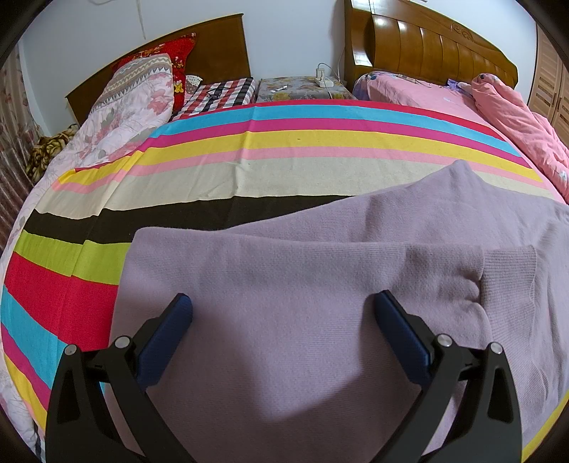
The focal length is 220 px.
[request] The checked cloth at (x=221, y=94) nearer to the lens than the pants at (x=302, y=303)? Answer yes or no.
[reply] No
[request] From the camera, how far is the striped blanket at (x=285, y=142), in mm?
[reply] 241 millimetres
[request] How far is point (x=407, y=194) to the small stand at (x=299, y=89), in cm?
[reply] 107.5 centimetres
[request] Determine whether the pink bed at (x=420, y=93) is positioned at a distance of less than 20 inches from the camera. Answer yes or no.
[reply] No
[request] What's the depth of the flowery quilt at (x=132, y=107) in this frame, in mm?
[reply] 683 millimetres
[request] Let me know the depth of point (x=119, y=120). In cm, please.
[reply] 69.6 centimetres
